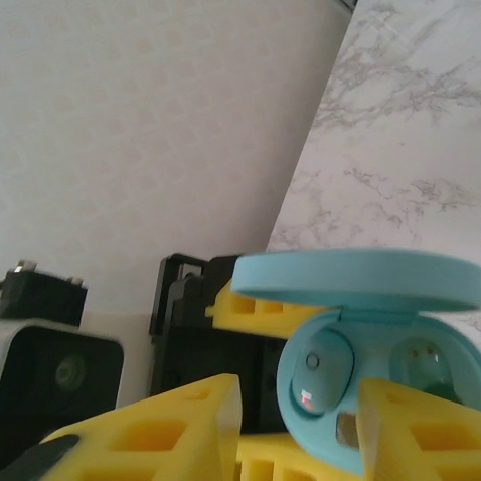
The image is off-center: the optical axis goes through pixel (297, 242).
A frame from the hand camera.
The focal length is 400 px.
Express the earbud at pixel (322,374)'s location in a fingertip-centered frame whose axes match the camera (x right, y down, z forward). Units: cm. (0.6, -0.1, 1.2)
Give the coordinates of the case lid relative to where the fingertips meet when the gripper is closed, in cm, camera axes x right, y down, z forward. (1.5, -2.9, -2.3)
